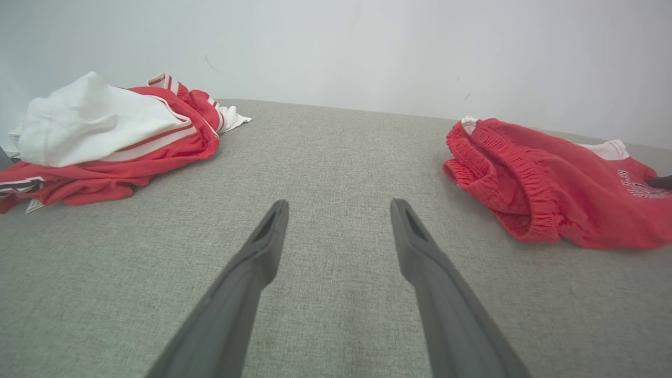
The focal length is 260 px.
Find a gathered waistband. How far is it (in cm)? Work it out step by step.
Pixel: (503, 173)
Opposite edges: (450, 130), (556, 229)
Size in the image = √((556 − 450)² + (229 − 130)²) = 145 px
Real size ≈ 12.2 cm
Distance = focal length × real size / size in the image = 260 × 12.2 / 145 = 21.9 cm
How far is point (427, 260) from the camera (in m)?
0.079
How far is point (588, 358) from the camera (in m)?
0.156
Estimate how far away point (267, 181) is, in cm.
25.6
